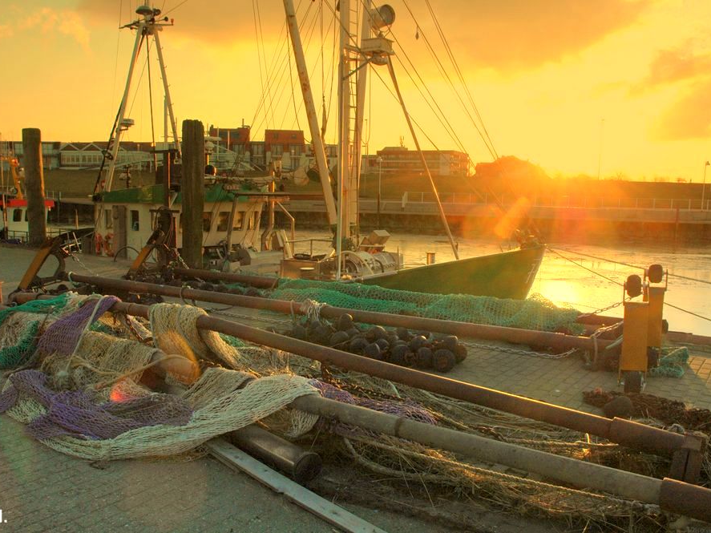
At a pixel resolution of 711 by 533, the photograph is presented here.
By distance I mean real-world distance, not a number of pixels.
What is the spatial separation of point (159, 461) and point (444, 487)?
6.51 ft

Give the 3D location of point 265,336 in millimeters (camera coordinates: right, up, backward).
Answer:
(-818, -635, -5824)

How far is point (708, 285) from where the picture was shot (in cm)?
2578

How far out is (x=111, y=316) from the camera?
7.19 metres

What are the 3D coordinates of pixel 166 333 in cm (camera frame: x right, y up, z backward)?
(-182, -65, -612)

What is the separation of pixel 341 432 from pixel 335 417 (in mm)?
127

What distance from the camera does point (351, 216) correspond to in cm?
1616

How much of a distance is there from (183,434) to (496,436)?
228cm

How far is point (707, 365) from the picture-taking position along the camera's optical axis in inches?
319

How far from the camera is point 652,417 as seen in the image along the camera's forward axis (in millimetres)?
5721

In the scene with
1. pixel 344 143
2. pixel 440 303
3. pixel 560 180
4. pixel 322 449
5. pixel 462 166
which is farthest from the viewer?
pixel 560 180

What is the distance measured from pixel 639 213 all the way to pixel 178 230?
135 feet

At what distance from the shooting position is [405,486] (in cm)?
426

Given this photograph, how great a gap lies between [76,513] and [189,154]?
11.4m

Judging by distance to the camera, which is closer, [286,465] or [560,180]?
[286,465]

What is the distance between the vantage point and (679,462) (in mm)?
3802

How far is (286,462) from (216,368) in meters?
1.62

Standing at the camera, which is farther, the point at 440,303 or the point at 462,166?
the point at 462,166

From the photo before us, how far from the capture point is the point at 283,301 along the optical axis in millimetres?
7846

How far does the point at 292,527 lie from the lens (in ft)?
12.0

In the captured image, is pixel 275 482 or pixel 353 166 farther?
pixel 353 166

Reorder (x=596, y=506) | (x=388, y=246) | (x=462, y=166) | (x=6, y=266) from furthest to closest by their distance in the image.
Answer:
(x=388, y=246) → (x=462, y=166) → (x=6, y=266) → (x=596, y=506)

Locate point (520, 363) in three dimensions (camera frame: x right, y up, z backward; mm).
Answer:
(2092, -1230, -8200)
